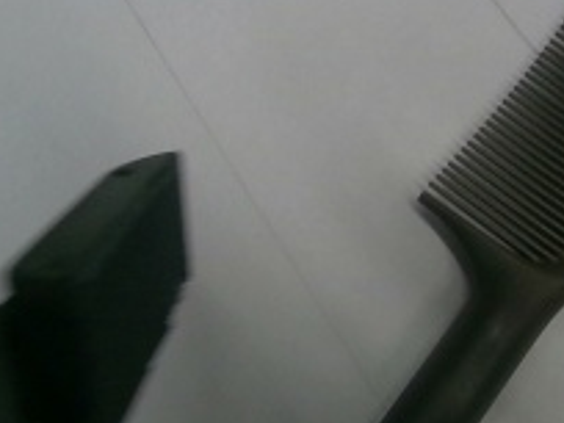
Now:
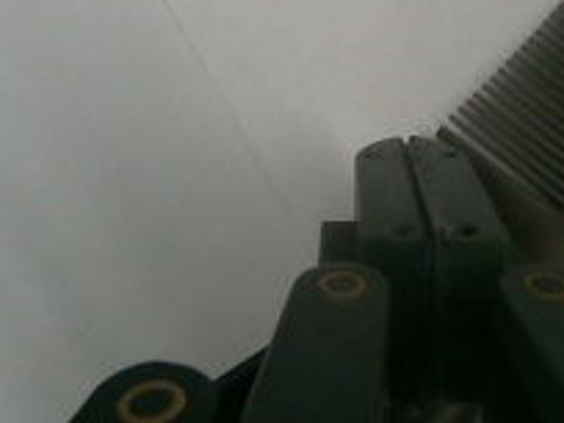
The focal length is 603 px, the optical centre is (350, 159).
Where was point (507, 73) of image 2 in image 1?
[475, 145]
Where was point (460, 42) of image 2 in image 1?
[436, 119]
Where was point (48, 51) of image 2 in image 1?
[80, 135]
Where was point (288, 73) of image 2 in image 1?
[292, 149]
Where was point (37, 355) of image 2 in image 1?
hidden
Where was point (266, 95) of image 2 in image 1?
[274, 168]
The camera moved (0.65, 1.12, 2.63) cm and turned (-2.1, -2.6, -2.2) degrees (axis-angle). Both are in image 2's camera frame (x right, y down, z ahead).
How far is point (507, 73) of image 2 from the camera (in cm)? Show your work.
Same point in image 1: (475, 145)
Lens distortion: small
With the camera's turn undone = (475, 145) rotated by (2.1, 2.6, 2.2) degrees = (505, 128)
Disparity in y = 128 - 73 = 55 px
Pixels from centre = 128 - 159 = -31 px
Depth = (focal length · move down - pixels from centre · move ahead) / disparity = (603 · 1.12 - (-31) · 2.63) / 55 = (675.36 - (-81.53)) / 55 = 756.89 / 55 = 13.8 cm
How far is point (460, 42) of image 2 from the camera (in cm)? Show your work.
Same point in image 1: (436, 119)
Lens distortion: small
With the camera's turn undone = (436, 119) rotated by (2.1, 2.6, 2.2) degrees = (466, 100)
Disparity in y = 100 - 42 = 58 px
Pixels from centre = 100 - 159 = -59 px
Depth = (focal length · move down - pixels from centre · move ahead) / disparity = (603 · 1.12 - (-59) · 2.63) / 58 = (675.36 - (-155.17)) / 58 = 830.53 / 58 = 14.3 cm
